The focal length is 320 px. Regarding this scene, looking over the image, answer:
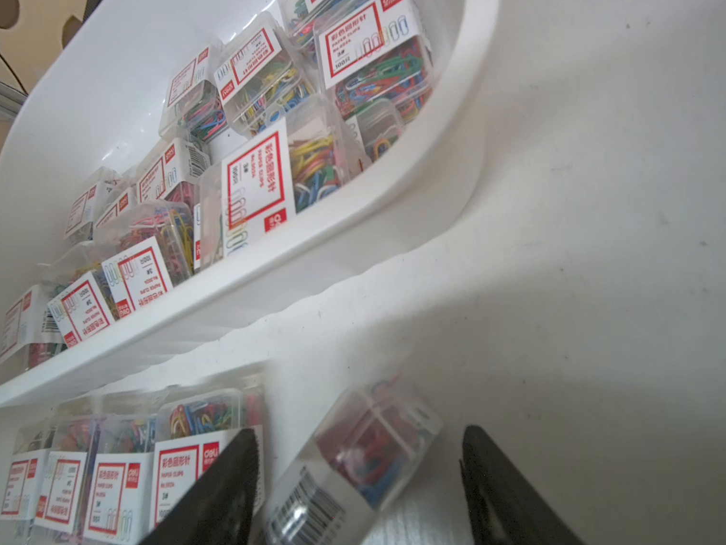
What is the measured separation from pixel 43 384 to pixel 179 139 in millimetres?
145

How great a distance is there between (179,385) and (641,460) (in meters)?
0.216

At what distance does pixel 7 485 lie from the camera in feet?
0.712

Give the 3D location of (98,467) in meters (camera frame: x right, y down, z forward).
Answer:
(-0.144, 0.098, 0.174)

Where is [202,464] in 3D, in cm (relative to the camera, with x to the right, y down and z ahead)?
(-7.0, 7.7, 14.0)

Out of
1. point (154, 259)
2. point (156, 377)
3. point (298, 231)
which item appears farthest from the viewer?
point (156, 377)

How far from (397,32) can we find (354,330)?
124mm

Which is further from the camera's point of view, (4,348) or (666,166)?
(4,348)

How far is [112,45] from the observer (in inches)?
9.41

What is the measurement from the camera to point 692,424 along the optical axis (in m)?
0.091

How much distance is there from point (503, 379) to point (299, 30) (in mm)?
193

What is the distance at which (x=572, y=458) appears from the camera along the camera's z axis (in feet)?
0.331

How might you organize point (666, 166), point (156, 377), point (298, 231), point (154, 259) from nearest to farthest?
point (298, 231) < point (666, 166) < point (154, 259) < point (156, 377)

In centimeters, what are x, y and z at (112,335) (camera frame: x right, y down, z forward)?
(-8.7, 2.0, 11.1)

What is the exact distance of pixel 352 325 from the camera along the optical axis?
147mm

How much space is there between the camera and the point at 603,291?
0.349 ft

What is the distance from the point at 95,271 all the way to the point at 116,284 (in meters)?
0.028

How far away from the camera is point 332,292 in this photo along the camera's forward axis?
15.5 cm

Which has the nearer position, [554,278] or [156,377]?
[554,278]

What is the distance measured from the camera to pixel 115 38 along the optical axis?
235 mm

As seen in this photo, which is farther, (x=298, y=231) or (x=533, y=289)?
(x=533, y=289)

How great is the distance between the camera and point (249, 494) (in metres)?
0.093

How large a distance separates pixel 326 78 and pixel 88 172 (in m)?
0.308
